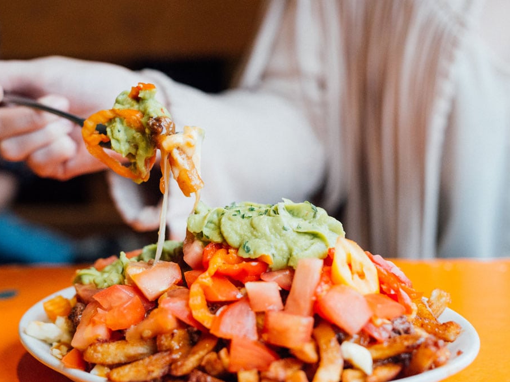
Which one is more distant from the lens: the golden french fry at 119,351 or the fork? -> the fork
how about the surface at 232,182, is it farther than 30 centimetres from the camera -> yes
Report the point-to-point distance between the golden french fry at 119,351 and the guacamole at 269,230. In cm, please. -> 10 centimetres
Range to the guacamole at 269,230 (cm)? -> 45 centimetres
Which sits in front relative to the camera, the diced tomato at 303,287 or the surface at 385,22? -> the diced tomato at 303,287
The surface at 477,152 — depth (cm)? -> 76 centimetres
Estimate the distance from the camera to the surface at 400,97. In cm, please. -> 79 centimetres
